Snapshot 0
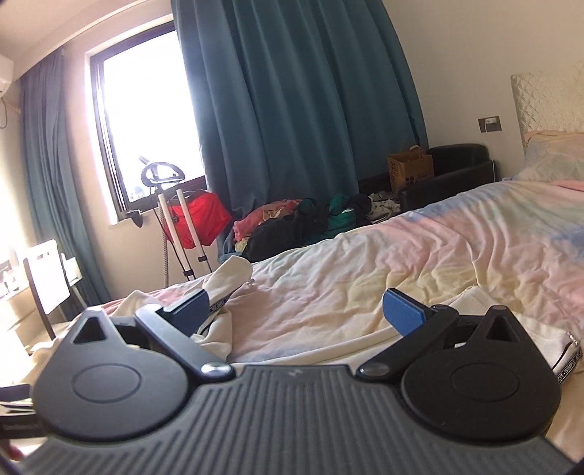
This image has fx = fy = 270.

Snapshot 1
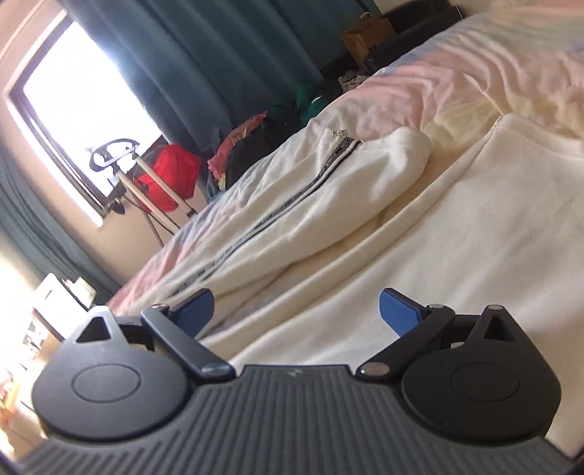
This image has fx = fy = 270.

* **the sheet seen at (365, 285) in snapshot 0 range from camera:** 0.51 meters
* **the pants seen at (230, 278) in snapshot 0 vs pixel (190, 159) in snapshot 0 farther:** Pixel (190, 159) in snapshot 0
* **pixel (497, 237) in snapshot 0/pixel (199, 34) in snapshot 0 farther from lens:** Pixel (199, 34) in snapshot 0
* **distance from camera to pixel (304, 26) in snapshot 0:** 1.50 meters
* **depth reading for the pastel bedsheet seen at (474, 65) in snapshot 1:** 0.33 meters
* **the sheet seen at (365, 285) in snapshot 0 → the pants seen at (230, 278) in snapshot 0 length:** 0.27 meters
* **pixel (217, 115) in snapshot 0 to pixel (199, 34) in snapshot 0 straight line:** 0.63 meters
